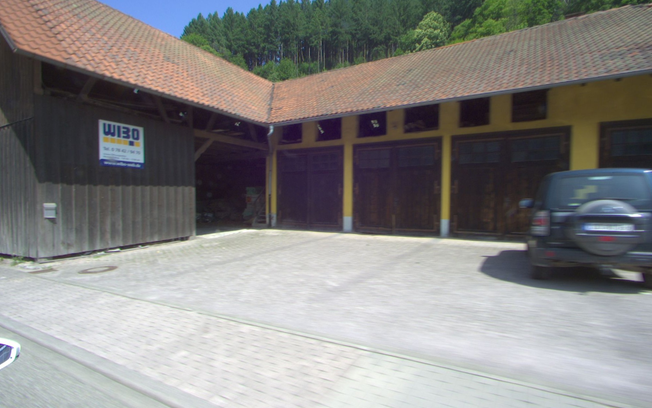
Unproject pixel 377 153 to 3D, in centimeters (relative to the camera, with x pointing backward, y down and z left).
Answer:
(-1350, -190, -201)

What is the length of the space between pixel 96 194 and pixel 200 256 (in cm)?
354

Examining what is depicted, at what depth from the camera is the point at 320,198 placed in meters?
14.9

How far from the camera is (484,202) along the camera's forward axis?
11573 millimetres

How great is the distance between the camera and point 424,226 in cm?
1262

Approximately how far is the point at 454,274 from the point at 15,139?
11.6 m

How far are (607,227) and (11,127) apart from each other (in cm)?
1366

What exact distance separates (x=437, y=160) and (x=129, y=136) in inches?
403

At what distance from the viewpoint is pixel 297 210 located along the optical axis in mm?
15561

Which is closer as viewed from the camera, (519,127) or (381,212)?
(519,127)

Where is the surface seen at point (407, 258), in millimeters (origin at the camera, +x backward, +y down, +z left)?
(-8702, 1321, -2055)

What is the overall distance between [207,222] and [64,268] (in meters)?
13.2

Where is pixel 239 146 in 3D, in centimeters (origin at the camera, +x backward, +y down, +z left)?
(-1584, -253, 402)

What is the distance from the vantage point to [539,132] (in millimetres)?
10799

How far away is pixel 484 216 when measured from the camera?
11.6 metres

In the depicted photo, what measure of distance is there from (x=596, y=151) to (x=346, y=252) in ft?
25.7

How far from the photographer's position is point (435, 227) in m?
12.4

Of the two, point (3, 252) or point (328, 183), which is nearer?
point (3, 252)

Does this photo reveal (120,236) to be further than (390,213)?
No

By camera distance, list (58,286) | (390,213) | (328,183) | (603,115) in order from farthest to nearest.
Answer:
1. (328,183)
2. (390,213)
3. (603,115)
4. (58,286)

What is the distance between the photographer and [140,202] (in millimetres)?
10813

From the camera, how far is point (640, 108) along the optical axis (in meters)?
9.58

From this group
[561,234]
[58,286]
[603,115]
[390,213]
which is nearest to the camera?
[561,234]
